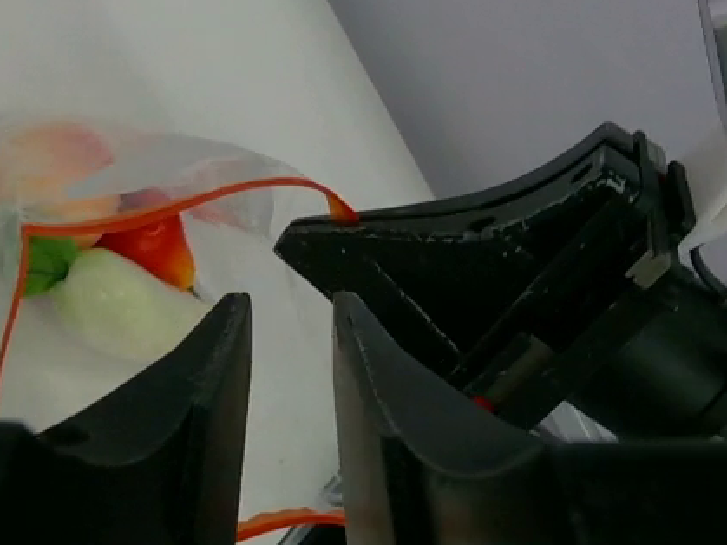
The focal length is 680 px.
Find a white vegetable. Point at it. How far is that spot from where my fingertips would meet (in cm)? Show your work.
Where the fingertips would meet: at (289, 310), depth ≈ 14.9 cm
White vegetable: at (124, 309), depth ≈ 36.9 cm
Ahead = object depth - fingertip depth = 36.9 - 14.9 = 22.0 cm
Right of the fingertips ≈ -8.8 cm
Down from the fingertips ≈ 2.8 cm
Straight-line distance = sqrt(ahead^2 + right^2 + down^2) = sqrt(22.0^2 + (-8.8)^2 + 2.8^2) = 23.9 cm
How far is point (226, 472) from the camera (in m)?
0.113
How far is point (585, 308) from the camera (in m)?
0.197
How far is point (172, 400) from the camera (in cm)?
8.8
